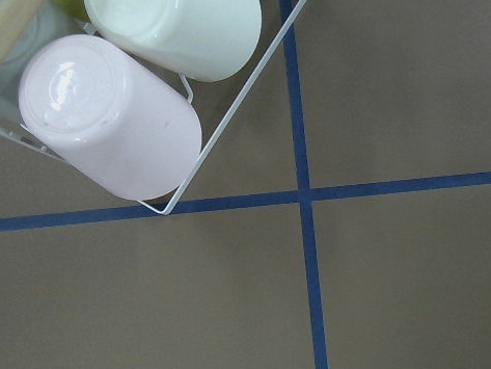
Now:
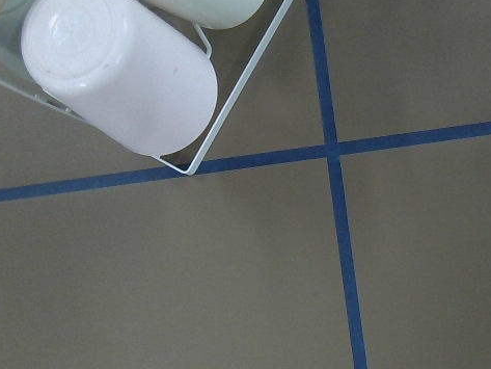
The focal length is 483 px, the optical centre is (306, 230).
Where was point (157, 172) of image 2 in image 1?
[132, 210]
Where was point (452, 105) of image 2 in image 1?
[416, 159]
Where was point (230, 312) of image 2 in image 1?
[200, 350]
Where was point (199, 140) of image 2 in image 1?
[179, 185]
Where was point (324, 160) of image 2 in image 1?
[297, 205]
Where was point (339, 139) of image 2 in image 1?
[312, 186]
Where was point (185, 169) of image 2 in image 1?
[161, 210]
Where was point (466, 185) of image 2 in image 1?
[428, 234]
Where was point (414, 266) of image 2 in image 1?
[379, 309]
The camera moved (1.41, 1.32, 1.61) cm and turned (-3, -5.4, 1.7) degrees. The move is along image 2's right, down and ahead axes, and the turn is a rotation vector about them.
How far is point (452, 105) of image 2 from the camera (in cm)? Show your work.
In image 1: (416, 159)
Lens distortion: small
Without the rotation = (416, 159) rotated by (3, 5.4, -1.7) degrees = (464, 127)
Parallax in y = 127 − 105 = 22 px
Pixels from centre = 127 − 230 = -103 px
Depth = (focal length × move down − pixels from centre × move ahead) ÷ parallax = (483 × 1.32 − (-103) × 1.61) ÷ 22 = (637.56 − (-165.83)) ÷ 22 = 803.39 ÷ 22 = 36.5 cm
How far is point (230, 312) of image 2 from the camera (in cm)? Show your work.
In image 1: (200, 350)
Lens distortion: small
Without the rotation = (200, 350) rotated by (3, 5.4, -1.7) degrees = (251, 324)
Parallax in x = 251 − 230 = 21 px
Pixels from centre = 251 − 306 = -55 px
Depth = (focal length × move right − pixels from centre × move ahead) ÷ parallax = (483 × 1.41 − (-55) × 1.61) ÷ 21 = (681.03 − (-88.55)) ÷ 21 = 769.58 ÷ 21 = 36.6 cm
